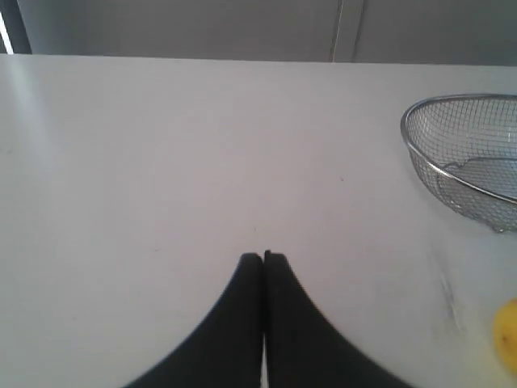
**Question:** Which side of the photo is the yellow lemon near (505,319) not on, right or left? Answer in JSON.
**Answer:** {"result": "left"}

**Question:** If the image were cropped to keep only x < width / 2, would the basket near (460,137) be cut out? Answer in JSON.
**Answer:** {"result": "yes"}

